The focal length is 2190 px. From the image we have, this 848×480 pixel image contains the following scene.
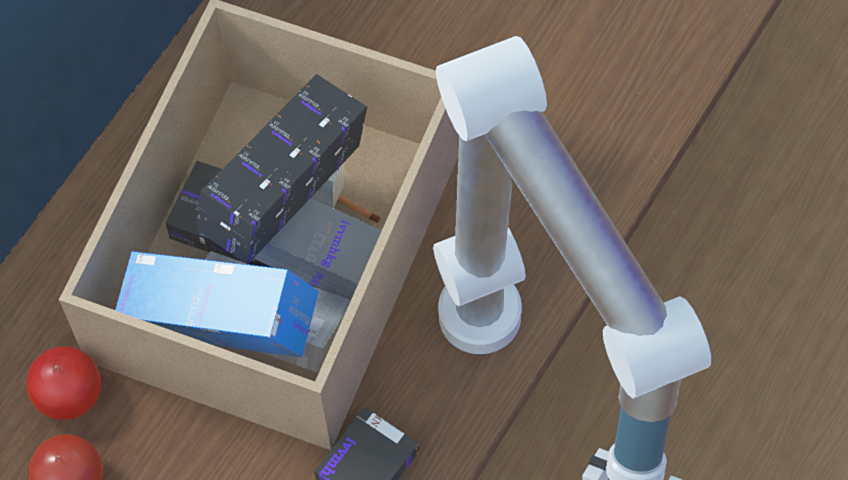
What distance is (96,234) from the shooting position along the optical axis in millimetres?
2348

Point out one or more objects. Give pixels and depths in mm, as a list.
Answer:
- box (280, 169): 2332 mm

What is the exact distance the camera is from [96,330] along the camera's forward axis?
2.358 meters

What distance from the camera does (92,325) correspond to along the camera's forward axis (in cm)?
234.9

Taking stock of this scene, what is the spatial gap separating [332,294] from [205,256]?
0.548 feet

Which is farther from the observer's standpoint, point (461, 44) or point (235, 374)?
point (461, 44)

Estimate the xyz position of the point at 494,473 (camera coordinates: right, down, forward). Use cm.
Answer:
(9.8, 32.5, 304.6)

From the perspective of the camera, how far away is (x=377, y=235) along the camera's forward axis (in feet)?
7.976

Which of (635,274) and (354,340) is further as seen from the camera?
(354,340)

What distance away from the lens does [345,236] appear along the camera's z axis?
2420 millimetres

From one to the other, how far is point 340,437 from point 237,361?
0.580 feet

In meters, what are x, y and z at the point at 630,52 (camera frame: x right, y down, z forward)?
(0.248, -0.225, 2.624)

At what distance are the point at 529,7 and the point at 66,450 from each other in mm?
785

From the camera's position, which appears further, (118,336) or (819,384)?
(819,384)

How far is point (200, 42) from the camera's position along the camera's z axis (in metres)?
2.458

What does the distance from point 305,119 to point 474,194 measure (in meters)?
0.330

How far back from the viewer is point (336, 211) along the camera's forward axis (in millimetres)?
2426

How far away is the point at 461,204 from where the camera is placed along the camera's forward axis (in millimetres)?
2158
